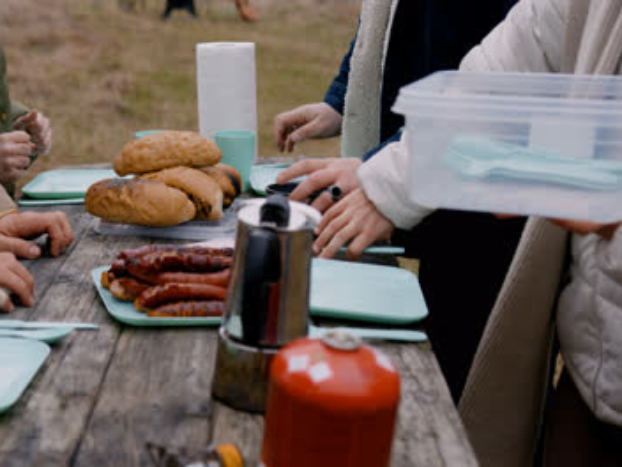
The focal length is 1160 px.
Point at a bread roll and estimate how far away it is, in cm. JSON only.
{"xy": [138, 202], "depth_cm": 152.7}
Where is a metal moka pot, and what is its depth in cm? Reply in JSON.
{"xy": [264, 298], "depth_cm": 106.9}
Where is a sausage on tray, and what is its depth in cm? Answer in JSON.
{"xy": [175, 248], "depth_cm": 138.1}
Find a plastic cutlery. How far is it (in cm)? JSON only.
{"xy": [534, 165], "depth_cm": 112.5}
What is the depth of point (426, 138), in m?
1.173
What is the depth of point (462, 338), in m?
1.784
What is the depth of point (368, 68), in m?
1.837
